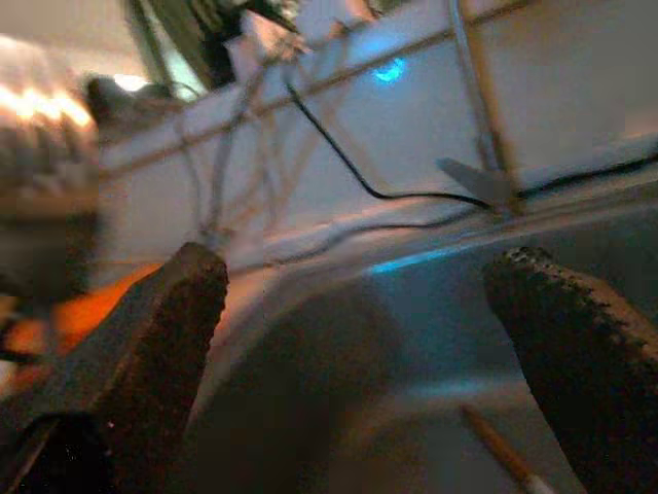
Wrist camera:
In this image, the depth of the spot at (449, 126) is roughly 45.0cm.
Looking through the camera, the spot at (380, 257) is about 45.3cm away.
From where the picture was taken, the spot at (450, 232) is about 44.2cm away.
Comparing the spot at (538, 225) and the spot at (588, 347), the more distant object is the spot at (538, 225).
